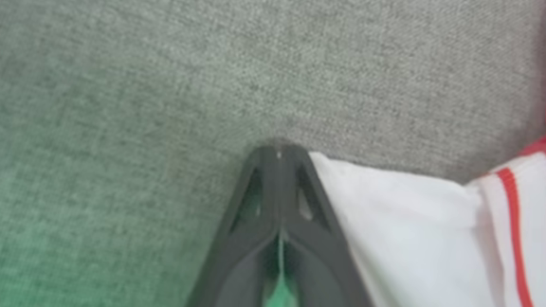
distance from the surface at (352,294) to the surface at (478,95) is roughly 7 cm
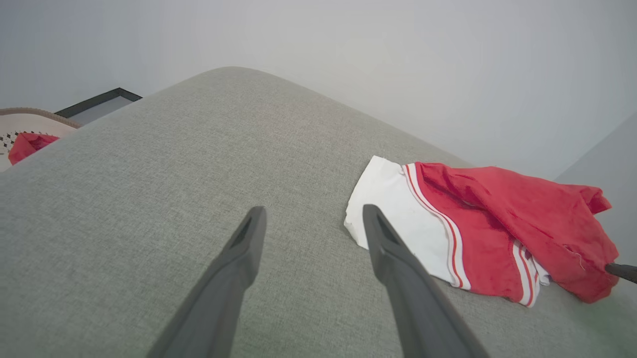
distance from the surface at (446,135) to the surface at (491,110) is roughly 12 cm
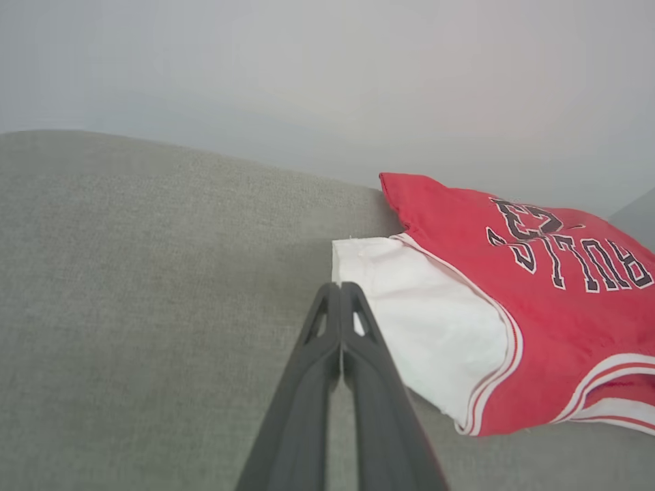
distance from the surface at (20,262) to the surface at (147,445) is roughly 15 cm
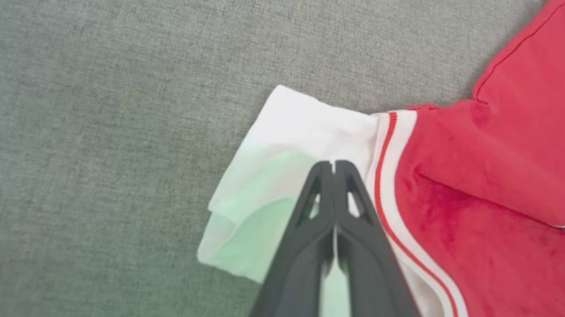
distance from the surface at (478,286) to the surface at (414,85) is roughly 10 cm
